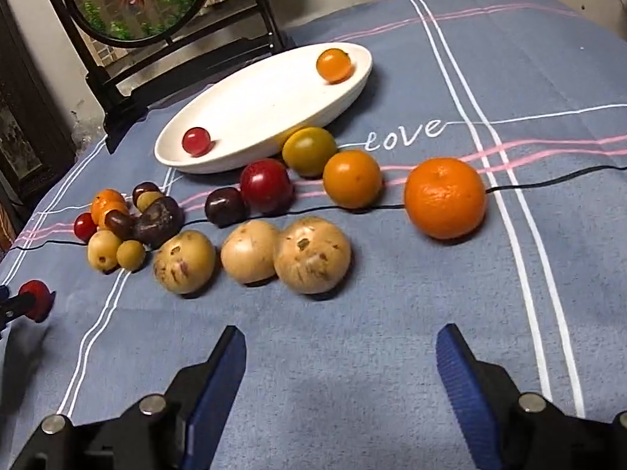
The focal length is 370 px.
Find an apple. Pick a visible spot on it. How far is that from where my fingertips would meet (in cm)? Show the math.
Where the fingertips would meet: pixel (346, 339), depth ≈ 12.9 cm
Apple: pixel (266, 187), depth ≈ 24.8 cm
Ahead = object depth - fingertip depth = 24.8 - 12.9 = 11.9 cm
Right of the fingertips ≈ -5.4 cm
Down from the fingertips ≈ -7.2 cm
Distance = √(ahead² + right² + down²) = √(11.9² + (-5.4)² + (-7.2)²) = 14.9 cm
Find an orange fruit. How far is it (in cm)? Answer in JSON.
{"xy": [445, 196], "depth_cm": 18.0}
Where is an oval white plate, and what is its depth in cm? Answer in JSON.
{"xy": [250, 110], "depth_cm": 40.6}
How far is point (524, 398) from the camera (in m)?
0.07
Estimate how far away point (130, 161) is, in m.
0.44
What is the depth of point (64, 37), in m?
1.04
